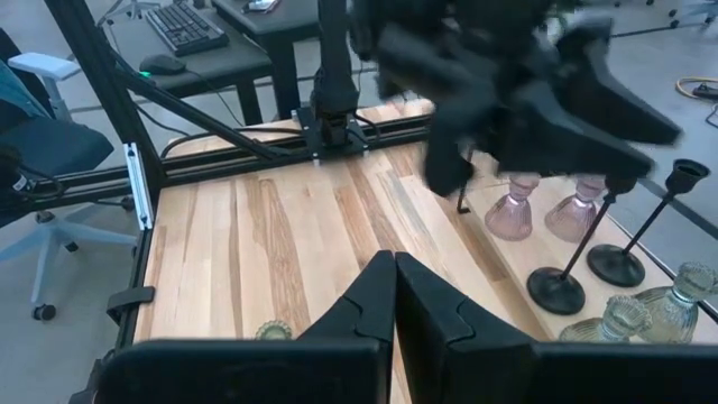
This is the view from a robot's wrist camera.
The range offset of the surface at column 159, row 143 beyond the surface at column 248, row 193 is 4.2 inches.
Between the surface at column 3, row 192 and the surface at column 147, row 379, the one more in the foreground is the surface at column 147, row 379.
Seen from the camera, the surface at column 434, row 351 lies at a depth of 2.4 inches.
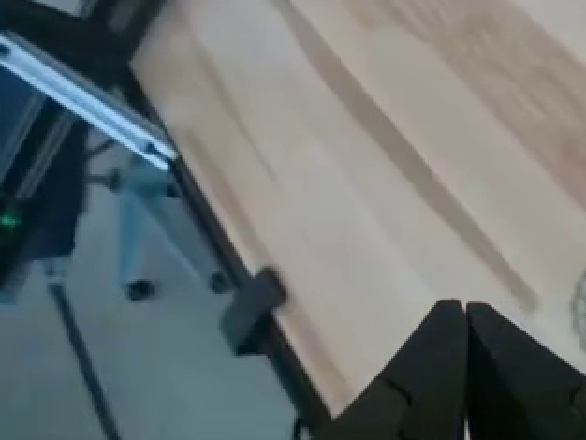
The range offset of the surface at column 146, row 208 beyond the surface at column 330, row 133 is 56.6 inches.
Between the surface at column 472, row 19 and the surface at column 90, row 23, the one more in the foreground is the surface at column 472, row 19.
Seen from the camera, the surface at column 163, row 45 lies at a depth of 20.2 inches.
